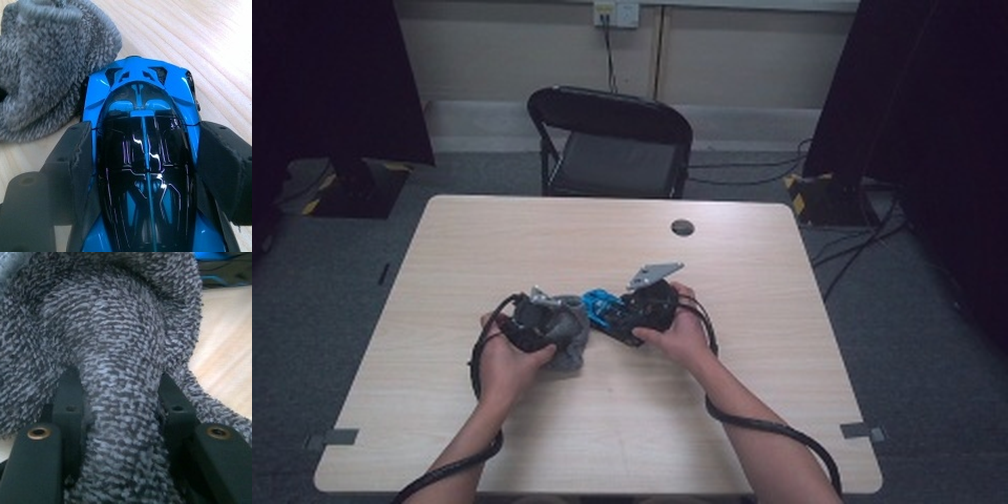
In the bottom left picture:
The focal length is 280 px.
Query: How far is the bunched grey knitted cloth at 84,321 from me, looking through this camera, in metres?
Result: 0.076 metres
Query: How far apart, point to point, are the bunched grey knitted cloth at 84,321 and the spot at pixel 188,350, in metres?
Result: 0.042 metres
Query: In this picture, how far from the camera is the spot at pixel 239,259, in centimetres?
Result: 13.3 centimetres
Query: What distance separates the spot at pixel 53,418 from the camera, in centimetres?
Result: 6.7 centimetres
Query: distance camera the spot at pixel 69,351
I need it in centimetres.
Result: 8.0 centimetres
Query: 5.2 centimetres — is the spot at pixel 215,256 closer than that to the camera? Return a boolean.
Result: False
